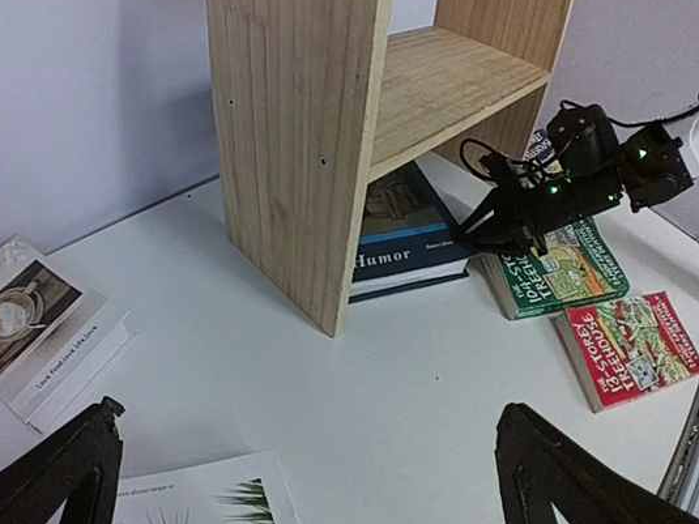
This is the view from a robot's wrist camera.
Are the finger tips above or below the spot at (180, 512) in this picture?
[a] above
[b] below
[a]
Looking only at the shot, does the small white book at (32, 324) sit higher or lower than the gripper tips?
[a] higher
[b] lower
[a]
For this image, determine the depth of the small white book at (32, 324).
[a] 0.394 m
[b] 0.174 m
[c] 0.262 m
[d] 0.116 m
[a]
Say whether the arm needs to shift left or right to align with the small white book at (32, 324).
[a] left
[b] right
[a]
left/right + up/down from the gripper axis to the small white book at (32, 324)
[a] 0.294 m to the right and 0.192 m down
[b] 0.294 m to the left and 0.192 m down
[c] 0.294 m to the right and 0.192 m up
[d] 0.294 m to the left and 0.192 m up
[b]
